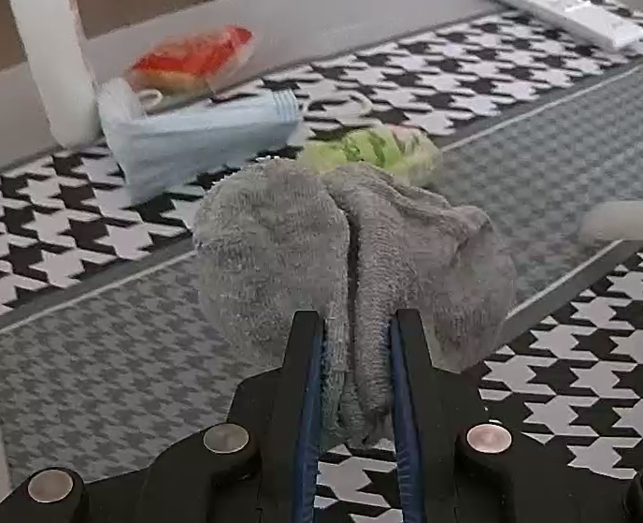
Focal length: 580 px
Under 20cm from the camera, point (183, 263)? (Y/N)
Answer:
N
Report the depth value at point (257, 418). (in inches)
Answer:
about 4in
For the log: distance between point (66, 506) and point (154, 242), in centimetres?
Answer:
about 20cm
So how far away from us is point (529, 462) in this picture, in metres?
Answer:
about 0.08m
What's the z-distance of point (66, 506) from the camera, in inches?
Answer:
about 3in
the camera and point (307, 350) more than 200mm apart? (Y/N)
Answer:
N
